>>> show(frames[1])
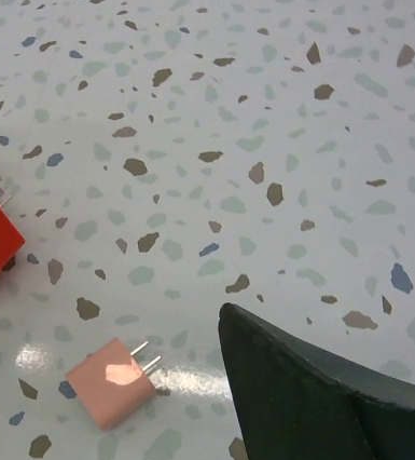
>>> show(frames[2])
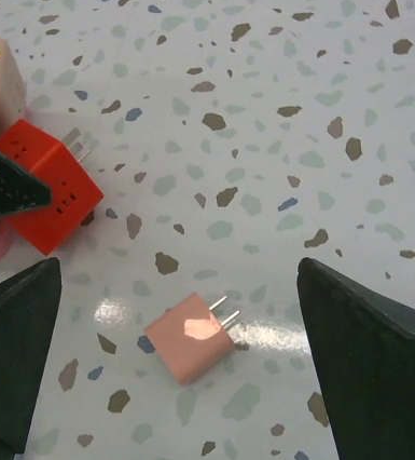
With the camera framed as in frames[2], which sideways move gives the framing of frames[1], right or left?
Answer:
Right
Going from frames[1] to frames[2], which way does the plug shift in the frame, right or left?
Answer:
Right
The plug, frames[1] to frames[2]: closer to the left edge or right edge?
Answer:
Right edge
